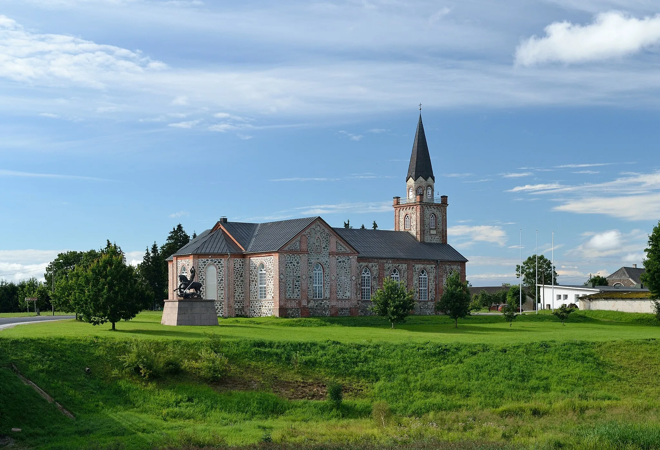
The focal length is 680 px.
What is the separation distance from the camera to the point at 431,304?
244ft

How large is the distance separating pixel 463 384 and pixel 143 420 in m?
14.8

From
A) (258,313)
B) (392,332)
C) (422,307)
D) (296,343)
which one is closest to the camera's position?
(296,343)

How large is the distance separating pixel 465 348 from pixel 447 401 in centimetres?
648

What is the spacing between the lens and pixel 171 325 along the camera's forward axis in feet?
151

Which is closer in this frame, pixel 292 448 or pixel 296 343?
pixel 292 448

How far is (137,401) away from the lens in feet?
92.2

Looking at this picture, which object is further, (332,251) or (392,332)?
(332,251)

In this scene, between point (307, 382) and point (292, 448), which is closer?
point (292, 448)

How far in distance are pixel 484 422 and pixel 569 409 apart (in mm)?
4733

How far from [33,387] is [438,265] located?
54.0 m

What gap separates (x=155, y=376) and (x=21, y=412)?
625cm

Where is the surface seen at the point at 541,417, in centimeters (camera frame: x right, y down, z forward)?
(884, 806, 2861)

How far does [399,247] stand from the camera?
74.6 metres

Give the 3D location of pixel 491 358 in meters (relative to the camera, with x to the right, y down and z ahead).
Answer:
(8.31, 6.87, 35.19)

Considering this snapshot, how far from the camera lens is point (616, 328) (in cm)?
5372

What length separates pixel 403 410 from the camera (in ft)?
96.8

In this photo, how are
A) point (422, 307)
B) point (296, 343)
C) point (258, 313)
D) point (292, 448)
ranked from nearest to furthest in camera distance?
point (292, 448), point (296, 343), point (258, 313), point (422, 307)

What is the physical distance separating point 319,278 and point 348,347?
2622 centimetres

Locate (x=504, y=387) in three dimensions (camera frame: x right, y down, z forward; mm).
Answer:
(8244, 7651, 32281)

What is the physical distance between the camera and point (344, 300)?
63.7 metres

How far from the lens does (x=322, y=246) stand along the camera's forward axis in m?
62.6

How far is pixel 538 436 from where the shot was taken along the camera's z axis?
80.3 ft
